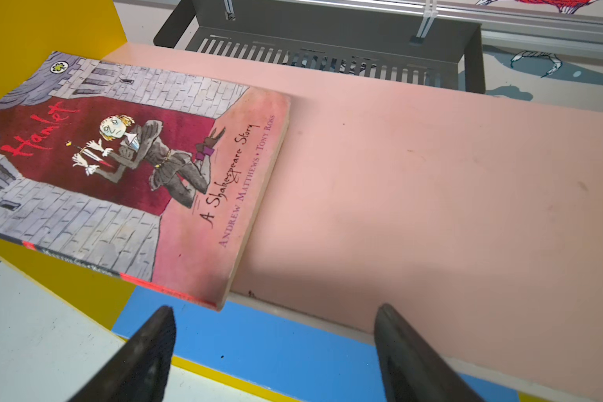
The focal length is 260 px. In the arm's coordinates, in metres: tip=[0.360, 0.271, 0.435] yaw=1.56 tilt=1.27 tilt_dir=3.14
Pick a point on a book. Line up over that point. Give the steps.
Book: at (113, 166)
Where the gripper would land: (273, 335)
Gap right in the picture ~ -0.092 m
Gap up in the picture ~ 0.077 m
Picture right, in the arm's axes = (cos(yaw), sin(yaw)) = (cos(1.56), sin(1.56)) = (0.011, 1.000)
Picture up, in the arm's axes = (-sin(yaw), cos(yaw)) = (-1.000, 0.011)
Move = gap right * picture right + gap up * picture up = -0.092 * (0.011, 1.000) + 0.077 * (-1.000, 0.011) = (-0.078, -0.091) m
New position = tip + move = (0.360, 0.271) + (-0.078, -0.091) = (0.282, 0.180) m
Length of the move = sqrt((-0.078)**2 + (-0.091)**2) = 0.120 m
Lined up to begin with (within 0.02 m)? 0.120 >= 0.02, so no
